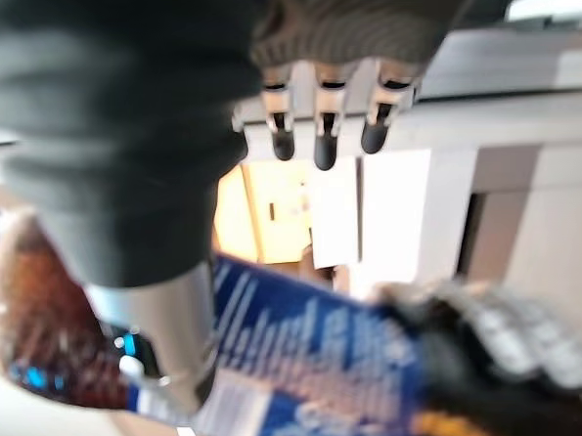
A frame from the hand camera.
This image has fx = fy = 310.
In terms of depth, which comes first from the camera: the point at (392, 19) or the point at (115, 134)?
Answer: the point at (115, 134)
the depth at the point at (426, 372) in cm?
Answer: 10.1 cm
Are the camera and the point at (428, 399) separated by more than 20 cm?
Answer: no
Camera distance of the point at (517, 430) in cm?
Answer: 9.4 cm
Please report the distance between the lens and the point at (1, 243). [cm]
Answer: 9.0 cm
